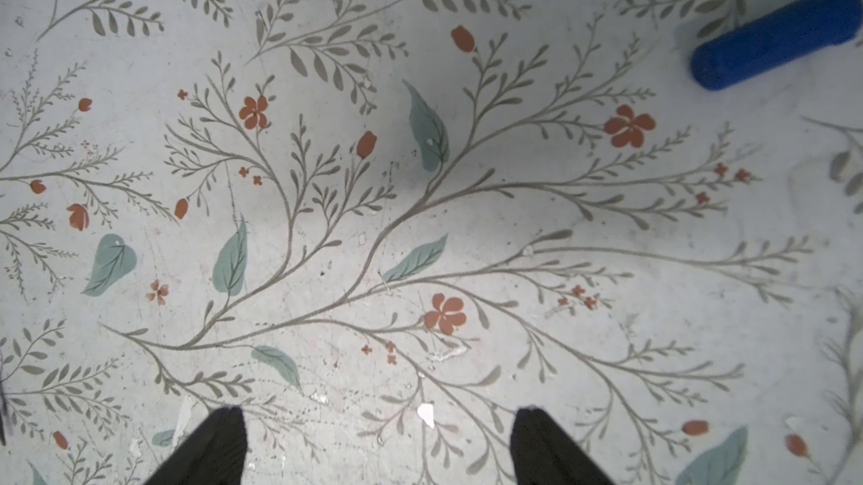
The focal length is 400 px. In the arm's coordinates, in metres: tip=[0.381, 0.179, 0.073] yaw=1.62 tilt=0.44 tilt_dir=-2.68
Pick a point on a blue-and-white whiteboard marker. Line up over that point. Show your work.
Blue-and-white whiteboard marker: pixel (823, 20)
Going straight down, the gripper lands at: (415, 327)
Offset right in the picture: about 0.120 m
Offset up in the picture: about 0.100 m
Picture right, in the arm's axes = (cos(yaw), sin(yaw)) = (cos(1.62), sin(1.62)) = (-0.049, 0.999)
Picture up, in the arm's axes = (-sin(yaw), cos(yaw)) = (-0.999, -0.049)
Move = offset right * picture right + offset up * picture up = 0.120 * (-0.049, 0.999) + 0.100 * (-0.999, -0.049) = (-0.106, 0.115) m
New position = tip + move = (0.381, 0.179) + (-0.106, 0.115) = (0.275, 0.294) m
Length of the move = sqrt((-0.106)^2 + 0.115^2) = 0.156 m
Already lined up (within 0.02 m)? 0.156 >= 0.02, so no
